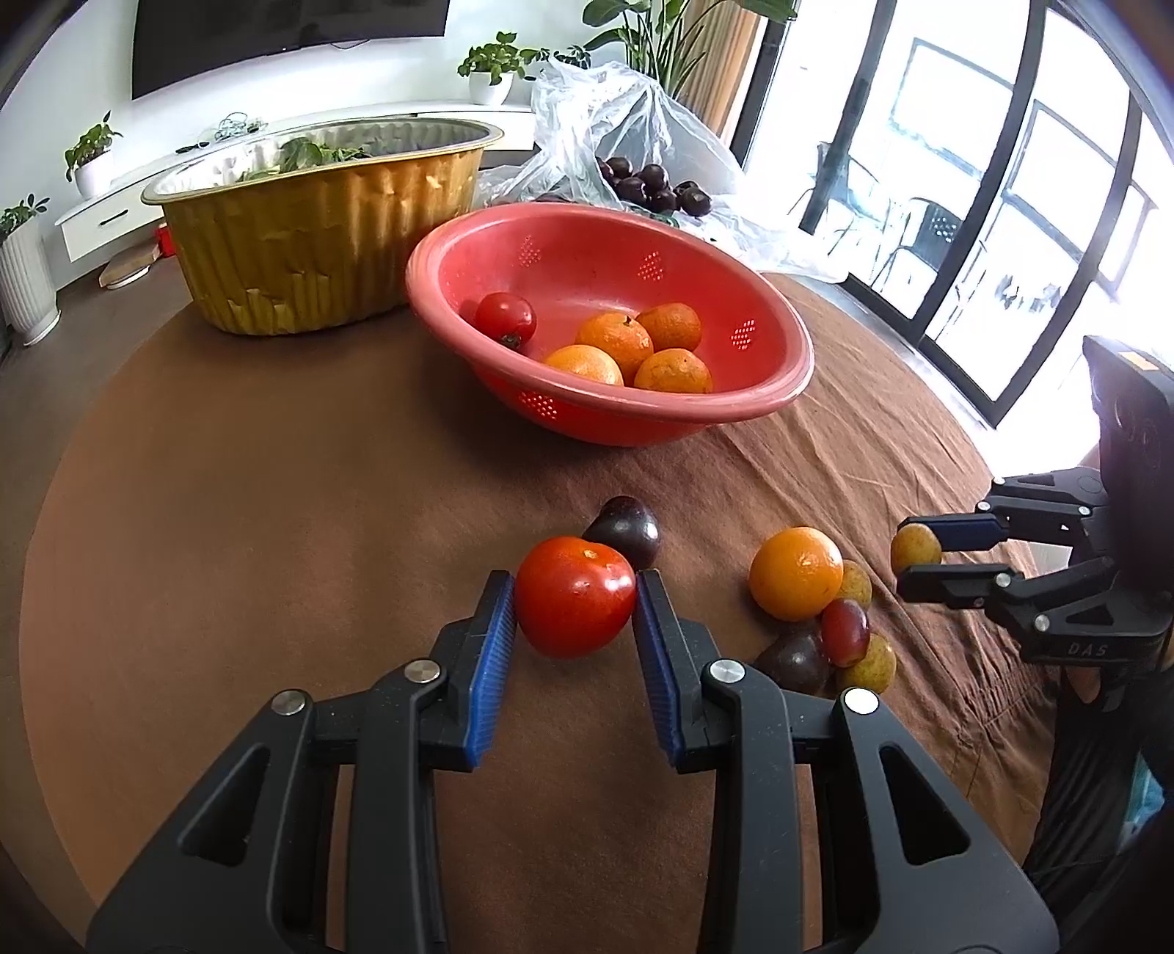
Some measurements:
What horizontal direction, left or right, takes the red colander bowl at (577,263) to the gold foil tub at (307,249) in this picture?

left

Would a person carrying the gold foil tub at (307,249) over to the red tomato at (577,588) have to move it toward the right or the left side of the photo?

right

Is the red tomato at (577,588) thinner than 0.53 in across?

nope

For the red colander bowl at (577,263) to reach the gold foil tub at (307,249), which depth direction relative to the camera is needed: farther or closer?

closer

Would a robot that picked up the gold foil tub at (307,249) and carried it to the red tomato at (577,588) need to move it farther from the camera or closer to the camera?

closer

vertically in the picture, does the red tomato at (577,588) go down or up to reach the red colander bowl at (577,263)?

up

